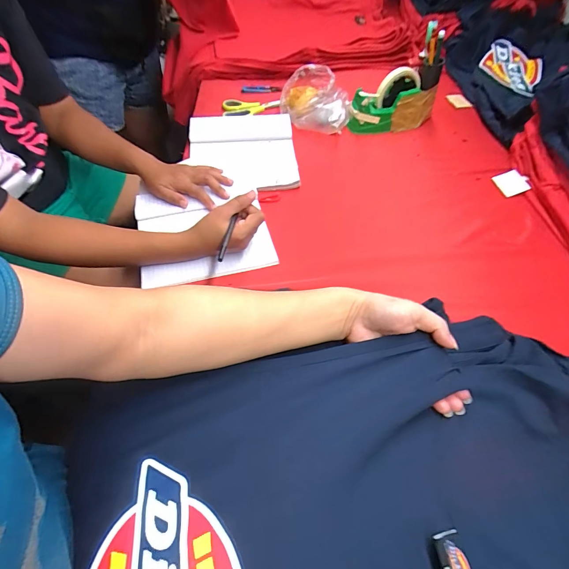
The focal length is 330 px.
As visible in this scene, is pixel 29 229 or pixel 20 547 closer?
pixel 20 547

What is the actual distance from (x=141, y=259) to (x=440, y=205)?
51.1cm

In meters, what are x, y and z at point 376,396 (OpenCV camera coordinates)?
(0.090, 0.109, 0.323)

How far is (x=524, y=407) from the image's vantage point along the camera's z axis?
12.90 inches

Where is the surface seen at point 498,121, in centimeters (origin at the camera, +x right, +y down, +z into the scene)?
(45.5, -34.5, 70.5)

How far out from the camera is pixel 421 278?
1.637 ft

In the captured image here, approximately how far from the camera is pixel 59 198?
2.085 feet

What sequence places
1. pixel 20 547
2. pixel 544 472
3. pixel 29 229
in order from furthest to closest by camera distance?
pixel 29 229 → pixel 544 472 → pixel 20 547

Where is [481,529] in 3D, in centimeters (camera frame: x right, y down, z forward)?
(15.8, 19.6, 26.6)

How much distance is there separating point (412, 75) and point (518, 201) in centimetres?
32.1

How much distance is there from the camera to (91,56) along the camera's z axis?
840mm

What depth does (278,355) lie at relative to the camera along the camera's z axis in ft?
1.147

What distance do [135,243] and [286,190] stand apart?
0.902 ft

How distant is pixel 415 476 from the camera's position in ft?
0.936

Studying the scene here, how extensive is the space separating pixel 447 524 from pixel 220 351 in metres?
0.236

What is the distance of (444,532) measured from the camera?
10.37 inches

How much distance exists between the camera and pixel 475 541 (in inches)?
10.30

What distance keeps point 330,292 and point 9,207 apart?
1.385 ft

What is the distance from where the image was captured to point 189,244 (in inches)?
18.56

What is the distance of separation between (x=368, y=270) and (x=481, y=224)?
0.236 m

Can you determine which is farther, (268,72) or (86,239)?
(268,72)

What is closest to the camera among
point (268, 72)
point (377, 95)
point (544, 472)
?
point (544, 472)

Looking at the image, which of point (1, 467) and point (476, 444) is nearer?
point (1, 467)
